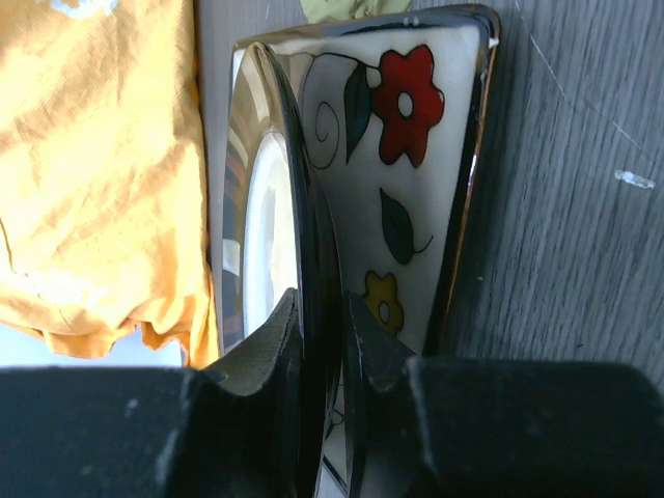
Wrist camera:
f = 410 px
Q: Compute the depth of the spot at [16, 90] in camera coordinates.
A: Roughly 35.6 cm
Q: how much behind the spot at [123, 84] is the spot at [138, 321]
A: Roughly 13.8 cm
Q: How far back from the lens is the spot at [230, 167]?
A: Roughly 24.7 cm
